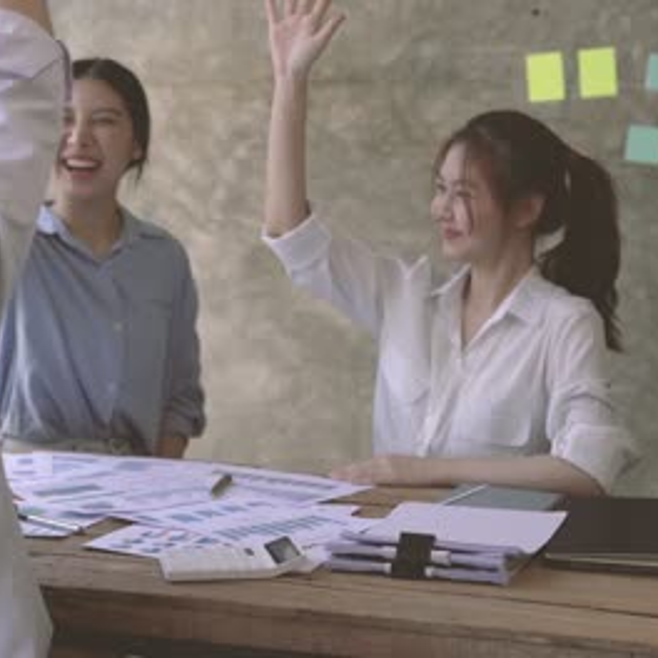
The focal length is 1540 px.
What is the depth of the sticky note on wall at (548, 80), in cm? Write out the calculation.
Edges: (545, 51), (545, 102)
Physical size ~ 12.3 cm
Size in pixels = 102 - 51 = 51 px
Distance = focal length * physical size / size in pixels = 1540 * 12.3 / 51 = 371.4 cm
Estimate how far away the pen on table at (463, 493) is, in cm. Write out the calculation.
Edges: (443, 505), (484, 484)
Physical size ~ 7.1 cm
Size in pixels = sqrt((484 - 443)**2 + (505 - 484)**2) = 46 px
Distance = focal length * physical size / size in pixels = 1540 * 7.1 / 46 = 237.7 cm
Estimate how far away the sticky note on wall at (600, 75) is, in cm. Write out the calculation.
Edges: (597, 47), (597, 98)
Physical size ~ 12.2 cm
Size in pixels = 98 - 47 = 51 px
Distance = focal length * physical size / size in pixels = 1540 * 12.2 / 51 = 368.4 cm
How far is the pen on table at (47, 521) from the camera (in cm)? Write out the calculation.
Edges: (18, 516), (82, 530)
Physical size ~ 9.4 cm
Size in pixels = sqrt((82 - 18)**2 + (530 - 516)**2) = 66 px
Distance = focal length * physical size / size in pixels = 1540 * 9.4 / 66 = 219.3 cm
